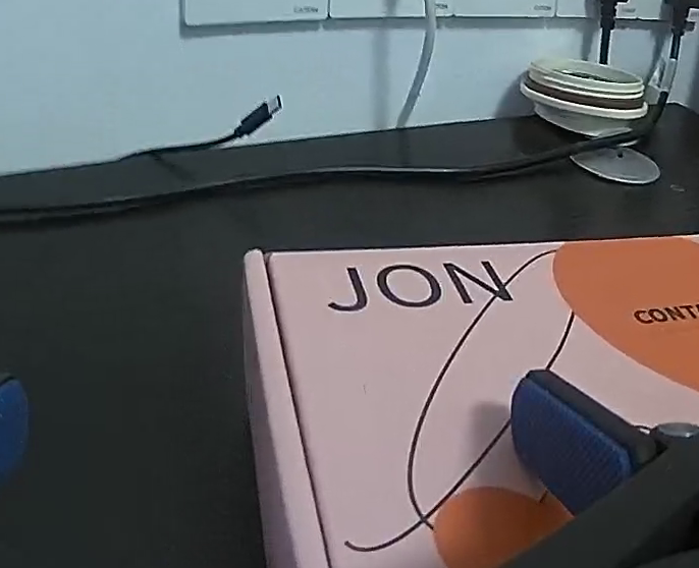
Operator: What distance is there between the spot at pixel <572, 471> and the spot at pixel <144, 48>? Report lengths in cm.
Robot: About 34.6 cm, straight-line.
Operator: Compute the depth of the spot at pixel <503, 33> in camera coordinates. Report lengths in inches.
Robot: 19.1 in.
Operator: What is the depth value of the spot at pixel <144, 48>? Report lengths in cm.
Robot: Estimated at 39.1 cm.
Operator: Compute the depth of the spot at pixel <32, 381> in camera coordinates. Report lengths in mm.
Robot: The spot at pixel <32, 381> sits about 246 mm away.
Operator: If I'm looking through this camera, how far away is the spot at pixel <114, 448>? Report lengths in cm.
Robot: Looks like 22.6 cm.
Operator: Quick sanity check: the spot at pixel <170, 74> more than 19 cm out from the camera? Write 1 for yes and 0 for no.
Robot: 1
